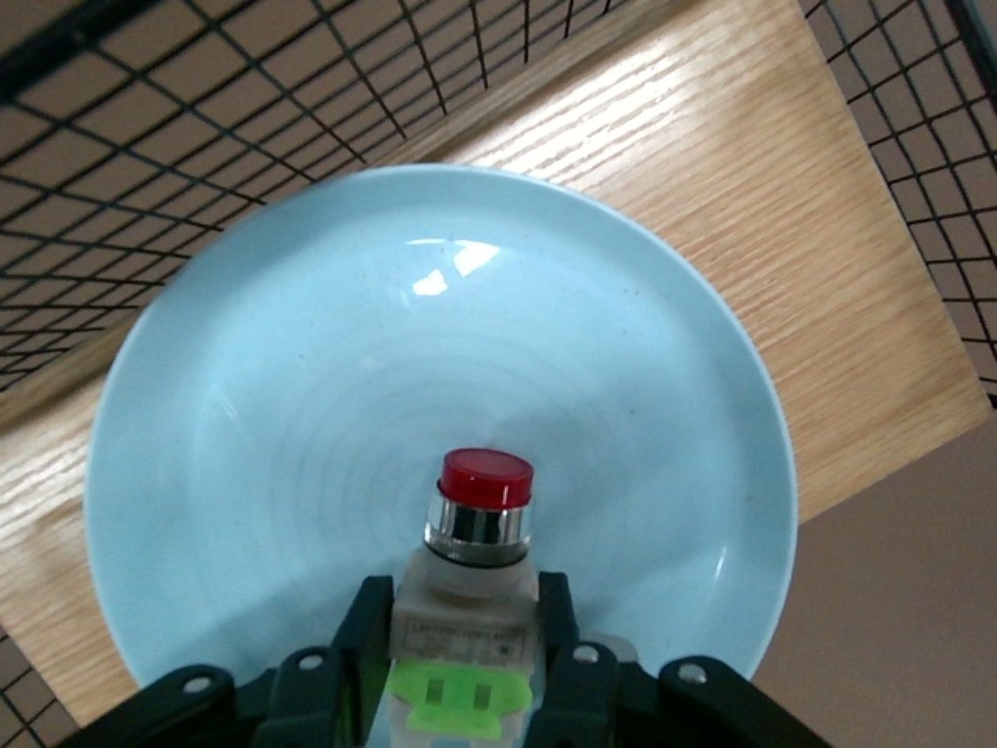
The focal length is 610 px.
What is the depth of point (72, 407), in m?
0.173
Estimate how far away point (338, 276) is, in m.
0.162
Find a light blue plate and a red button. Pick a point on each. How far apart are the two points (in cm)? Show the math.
Light blue plate: pixel (402, 315), depth ≈ 16.6 cm
Red button: pixel (483, 479), depth ≈ 14.0 cm
Offset across the image ≈ 4.7 cm
Depth offset = 16.6 − 14.0 = 2.6 cm
Total distance = √(offset across the image² + depth offset²) = √(4.7² + 2.6²) = 5.4 cm
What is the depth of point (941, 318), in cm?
17.1
